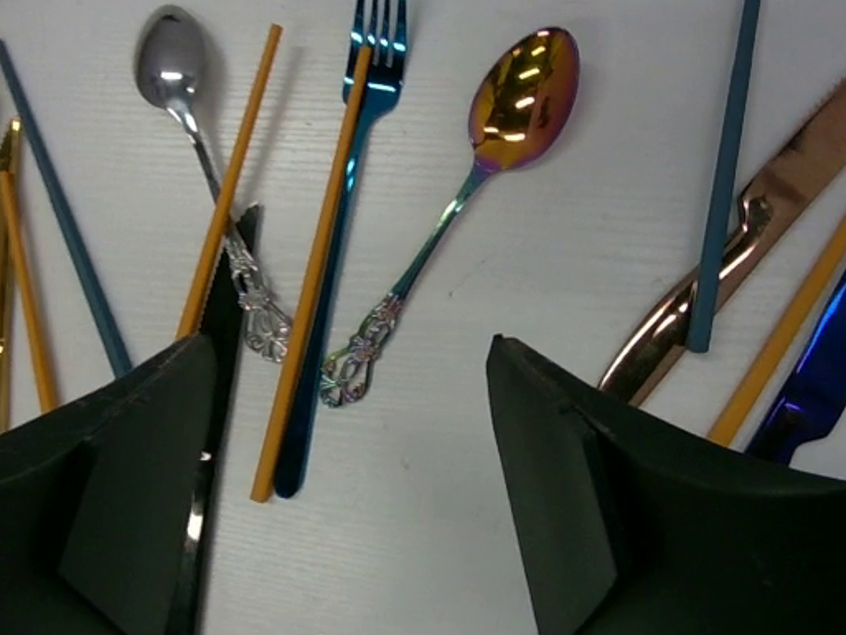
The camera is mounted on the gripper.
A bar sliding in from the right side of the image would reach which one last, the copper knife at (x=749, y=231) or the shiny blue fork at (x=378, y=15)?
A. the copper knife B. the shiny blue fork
B. the shiny blue fork
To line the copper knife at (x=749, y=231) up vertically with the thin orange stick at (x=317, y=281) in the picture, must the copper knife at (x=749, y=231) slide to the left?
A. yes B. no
A. yes
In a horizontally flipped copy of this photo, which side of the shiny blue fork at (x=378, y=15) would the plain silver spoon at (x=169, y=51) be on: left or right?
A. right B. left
A. right
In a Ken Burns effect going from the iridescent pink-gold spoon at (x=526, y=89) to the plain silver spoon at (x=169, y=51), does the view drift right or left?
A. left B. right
A. left
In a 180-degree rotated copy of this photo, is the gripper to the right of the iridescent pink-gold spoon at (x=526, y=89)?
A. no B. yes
B. yes
